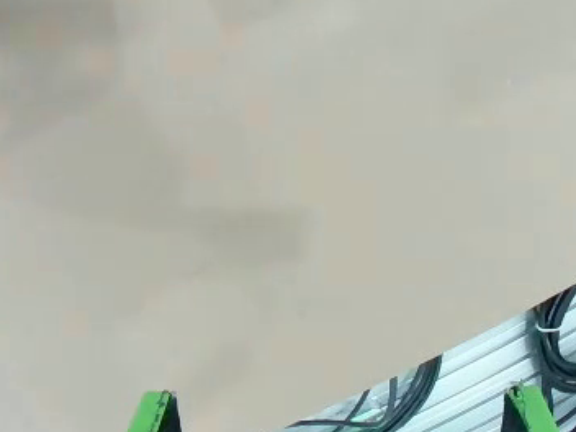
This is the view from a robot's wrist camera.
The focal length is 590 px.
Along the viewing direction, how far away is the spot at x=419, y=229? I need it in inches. ~12.1 in
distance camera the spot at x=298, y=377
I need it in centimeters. ~33.0 cm
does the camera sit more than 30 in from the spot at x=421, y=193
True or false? false
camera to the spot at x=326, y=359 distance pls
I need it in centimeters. ~32.8 cm
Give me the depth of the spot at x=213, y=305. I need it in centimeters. ~30.4 cm
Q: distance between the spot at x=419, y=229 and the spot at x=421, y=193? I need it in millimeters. ~21 mm
